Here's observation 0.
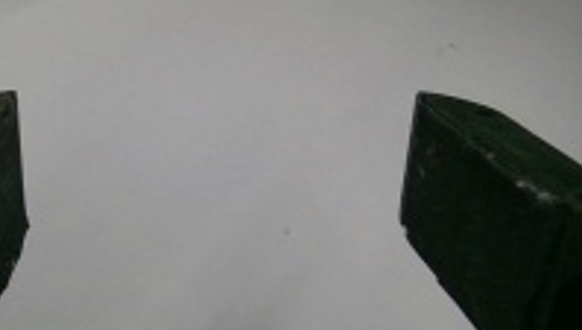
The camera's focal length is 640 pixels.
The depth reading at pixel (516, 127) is 0.10 m.
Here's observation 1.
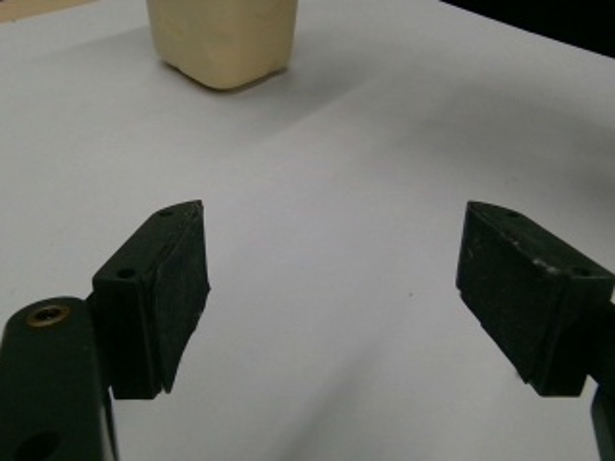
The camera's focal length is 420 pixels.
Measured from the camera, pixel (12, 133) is 0.23 m away.
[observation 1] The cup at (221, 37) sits 0.26 m from the camera.
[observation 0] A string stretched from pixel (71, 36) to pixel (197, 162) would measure 0.07 m.
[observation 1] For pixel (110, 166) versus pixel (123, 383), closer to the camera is pixel (123, 383).
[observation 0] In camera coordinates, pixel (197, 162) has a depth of 0.19 m.
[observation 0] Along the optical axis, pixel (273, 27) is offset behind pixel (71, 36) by 0.03 m.
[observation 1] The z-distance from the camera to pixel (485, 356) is 0.17 m.
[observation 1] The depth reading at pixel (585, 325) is 0.07 m.
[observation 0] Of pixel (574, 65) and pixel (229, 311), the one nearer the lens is pixel (229, 311).
